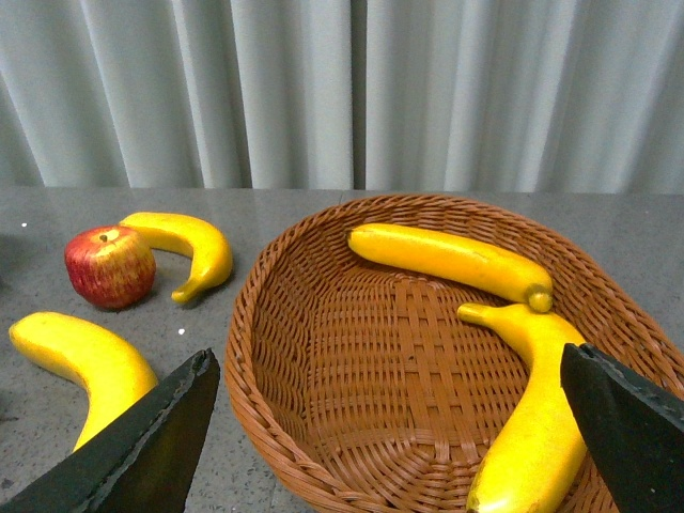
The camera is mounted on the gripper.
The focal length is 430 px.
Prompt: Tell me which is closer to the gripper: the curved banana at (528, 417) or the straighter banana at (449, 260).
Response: curved banana

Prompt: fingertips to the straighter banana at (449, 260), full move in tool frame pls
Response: right by 8.4 cm, then down by 11.5 cm, then forward by 24.6 cm

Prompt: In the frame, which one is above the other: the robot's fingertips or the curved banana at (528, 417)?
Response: the robot's fingertips

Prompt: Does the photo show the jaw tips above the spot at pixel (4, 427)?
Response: yes

